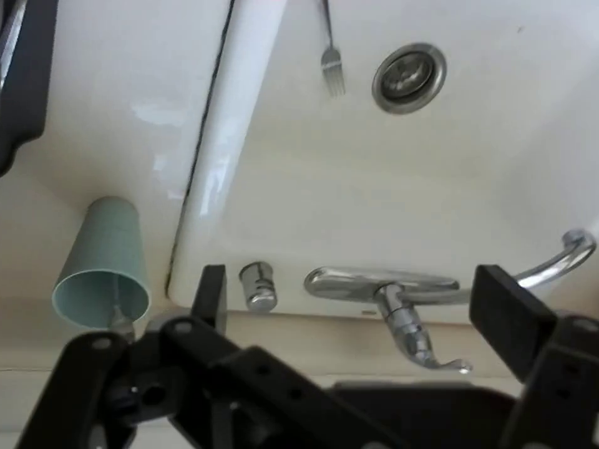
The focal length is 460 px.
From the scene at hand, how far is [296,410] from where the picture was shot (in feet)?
0.262

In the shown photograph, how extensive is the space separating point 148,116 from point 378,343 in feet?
1.635

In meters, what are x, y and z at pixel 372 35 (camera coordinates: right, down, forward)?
(0.099, -0.260, 0.639)

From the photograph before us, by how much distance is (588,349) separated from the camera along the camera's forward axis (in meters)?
0.108

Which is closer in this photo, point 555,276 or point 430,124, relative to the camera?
point 555,276

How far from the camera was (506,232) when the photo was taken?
86.8 cm

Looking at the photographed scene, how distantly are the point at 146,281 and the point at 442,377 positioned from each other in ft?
1.706

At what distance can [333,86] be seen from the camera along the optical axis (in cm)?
67.7

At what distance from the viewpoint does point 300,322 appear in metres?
0.703

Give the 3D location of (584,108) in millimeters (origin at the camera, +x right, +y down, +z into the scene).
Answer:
(464, -190, 789)

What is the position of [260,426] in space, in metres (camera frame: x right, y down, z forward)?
(-0.007, 0.037, 0.084)

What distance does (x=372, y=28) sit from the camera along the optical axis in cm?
63.4

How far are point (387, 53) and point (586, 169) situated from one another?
0.426m

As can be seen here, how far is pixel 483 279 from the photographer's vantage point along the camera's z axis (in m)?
0.158

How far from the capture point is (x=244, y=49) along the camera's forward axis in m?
0.412

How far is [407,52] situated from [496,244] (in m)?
0.398

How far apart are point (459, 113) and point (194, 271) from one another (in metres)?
0.488

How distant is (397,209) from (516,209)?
22.9 cm

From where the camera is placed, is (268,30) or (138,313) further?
(138,313)

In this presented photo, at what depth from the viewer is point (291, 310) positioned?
691 mm

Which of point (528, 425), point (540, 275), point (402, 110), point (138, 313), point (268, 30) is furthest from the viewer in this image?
point (402, 110)

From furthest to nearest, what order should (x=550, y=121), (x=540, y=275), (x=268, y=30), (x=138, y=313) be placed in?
(x=550, y=121) → (x=540, y=275) → (x=138, y=313) → (x=268, y=30)
